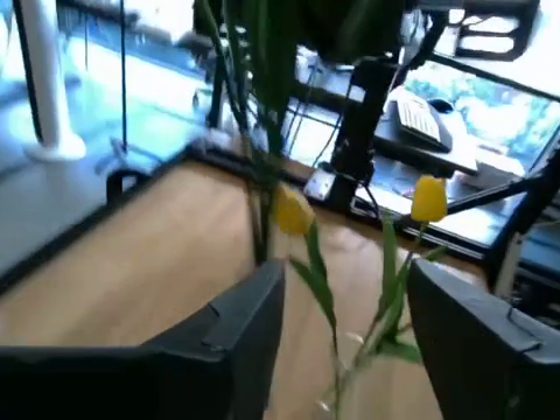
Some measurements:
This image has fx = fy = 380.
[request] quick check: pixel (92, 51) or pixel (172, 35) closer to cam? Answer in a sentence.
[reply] Pretty sure it's pixel (172, 35).
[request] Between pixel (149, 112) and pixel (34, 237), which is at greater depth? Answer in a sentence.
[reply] Pixel (149, 112) is more distant.
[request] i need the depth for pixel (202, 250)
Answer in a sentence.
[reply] Its depth is about 0.67 m.
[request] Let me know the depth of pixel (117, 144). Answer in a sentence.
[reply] That's 2.64 m.
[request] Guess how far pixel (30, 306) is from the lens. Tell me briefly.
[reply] Approximately 0.52 m.
